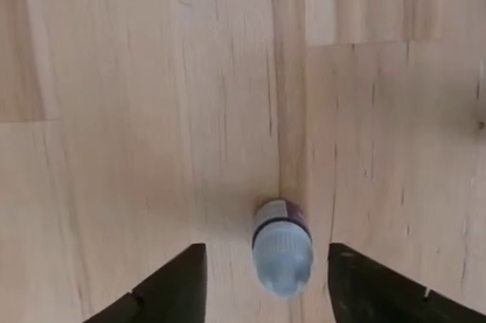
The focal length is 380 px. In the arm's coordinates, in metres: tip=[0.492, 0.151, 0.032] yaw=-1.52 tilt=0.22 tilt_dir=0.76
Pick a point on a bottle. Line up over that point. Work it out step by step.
Bottle: at (282, 239)
Going straight down, the gripper lands at: (272, 257)
Error right in the picture ≈ 0.002 m
Error up in the picture ≈ 0.006 m
Picture right, in the arm's axes = (cos(yaw), sin(yaw)) = (cos(-1.52), sin(-1.52)) = (0.051, -0.999)
Picture up, in the arm's axes = (-sin(yaw), cos(yaw)) = (0.999, 0.051)
Move = error right × picture right + error up × picture up = 0.002 × (0.051, -0.999) + 0.006 × (0.999, 0.051) = (0.006, -0.002) m
Goal = tip + move = (0.492, 0.151) + (0.006, -0.002) = (0.498, 0.149) m
Length of the move = √(0.006² + (-0.002)²) = 0.006 m
Lined up before moving (within 0.02 m)? 0.006 < 0.02, so yes
